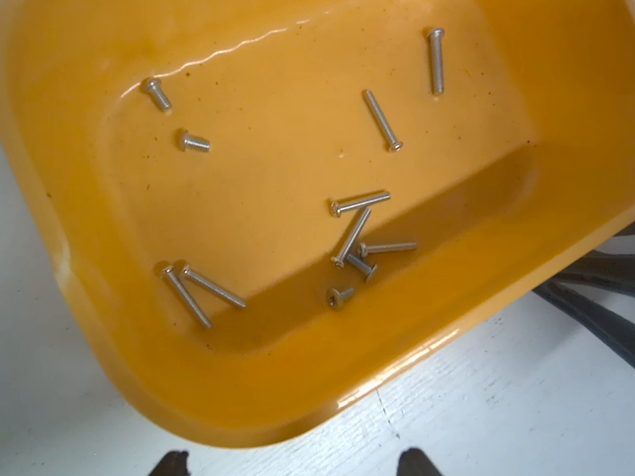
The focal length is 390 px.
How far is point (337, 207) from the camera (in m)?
0.190
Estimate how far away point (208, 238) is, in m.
0.182
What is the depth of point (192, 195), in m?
0.182
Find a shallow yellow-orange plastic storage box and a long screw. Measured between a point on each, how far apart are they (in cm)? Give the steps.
Shallow yellow-orange plastic storage box: pixel (275, 12), depth ≈ 19.2 cm
Long screw: pixel (191, 274), depth ≈ 17.6 cm
Gap in the image plane ≈ 12.7 cm
Depth gap = 19.2 - 17.6 = 1.6 cm
Total distance = sqrt(gap in the image plane^2 + depth gap^2) = sqrt(12.7^2 + 1.6^2) = 12.8 cm
